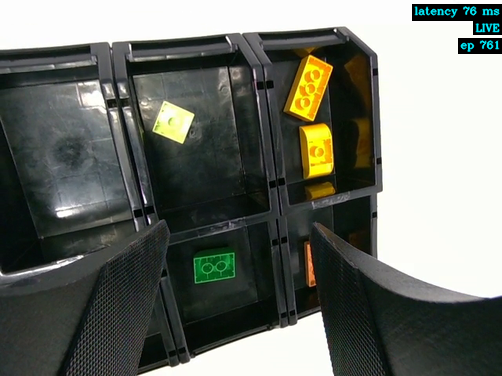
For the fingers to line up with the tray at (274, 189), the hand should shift 3 cm to the right.
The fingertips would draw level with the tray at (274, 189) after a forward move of 10 cm.
